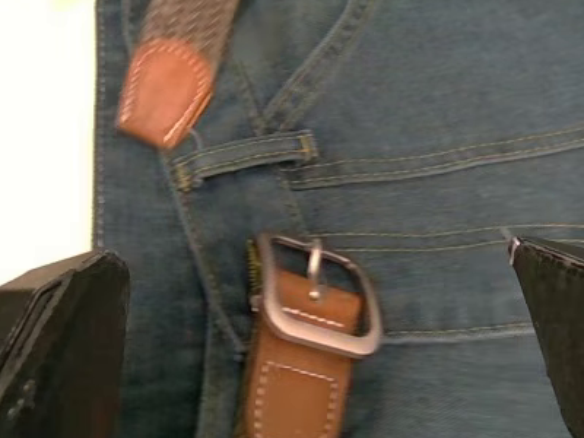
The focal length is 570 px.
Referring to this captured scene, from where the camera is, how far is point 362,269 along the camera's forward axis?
21.2cm

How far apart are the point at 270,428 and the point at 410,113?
0.15 metres

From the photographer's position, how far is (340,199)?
0.22 metres

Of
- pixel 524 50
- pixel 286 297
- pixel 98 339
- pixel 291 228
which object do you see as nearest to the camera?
pixel 98 339

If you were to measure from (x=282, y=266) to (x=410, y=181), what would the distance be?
71 millimetres

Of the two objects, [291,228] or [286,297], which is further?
[291,228]

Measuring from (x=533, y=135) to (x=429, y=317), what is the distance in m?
0.10

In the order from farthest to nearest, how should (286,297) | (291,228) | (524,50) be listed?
1. (524,50)
2. (291,228)
3. (286,297)

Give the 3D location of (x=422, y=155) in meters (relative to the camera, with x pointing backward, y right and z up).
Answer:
(-0.239, 0.054, 0.026)

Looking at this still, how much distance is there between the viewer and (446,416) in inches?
7.49

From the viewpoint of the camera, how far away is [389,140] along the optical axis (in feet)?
0.79

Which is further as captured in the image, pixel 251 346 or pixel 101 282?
pixel 251 346

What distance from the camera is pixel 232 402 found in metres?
0.18

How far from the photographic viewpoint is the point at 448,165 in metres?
0.24

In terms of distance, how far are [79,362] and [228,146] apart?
0.16m

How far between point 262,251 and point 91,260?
105 millimetres

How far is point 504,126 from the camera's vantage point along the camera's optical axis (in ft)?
0.82

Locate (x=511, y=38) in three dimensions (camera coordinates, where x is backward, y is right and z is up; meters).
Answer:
(-0.272, 0.104, 0.086)

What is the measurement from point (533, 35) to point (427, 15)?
52mm

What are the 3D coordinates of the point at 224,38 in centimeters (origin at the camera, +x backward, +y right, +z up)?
(-22.1, -2.6, 7.0)

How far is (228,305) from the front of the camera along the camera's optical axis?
193mm

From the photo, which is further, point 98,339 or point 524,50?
point 524,50

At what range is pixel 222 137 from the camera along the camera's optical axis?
0.23m
